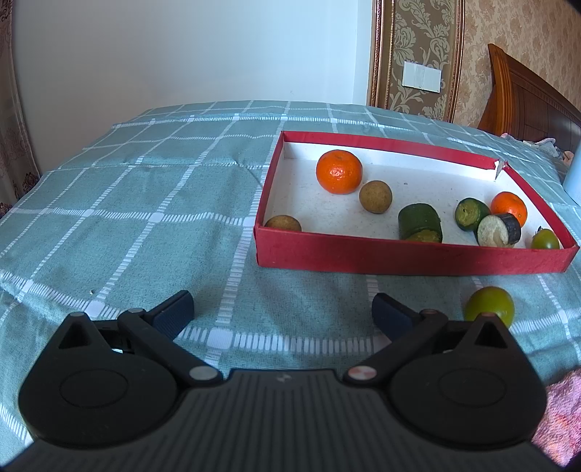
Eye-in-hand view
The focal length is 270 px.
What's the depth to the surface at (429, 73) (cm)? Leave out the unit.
73.5
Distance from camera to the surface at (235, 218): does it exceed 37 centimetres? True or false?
false
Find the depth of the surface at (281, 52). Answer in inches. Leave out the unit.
28.2
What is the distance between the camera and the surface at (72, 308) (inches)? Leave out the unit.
5.5
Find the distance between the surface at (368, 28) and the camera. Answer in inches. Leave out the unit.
25.3
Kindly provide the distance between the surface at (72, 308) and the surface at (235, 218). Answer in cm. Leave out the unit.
14.9
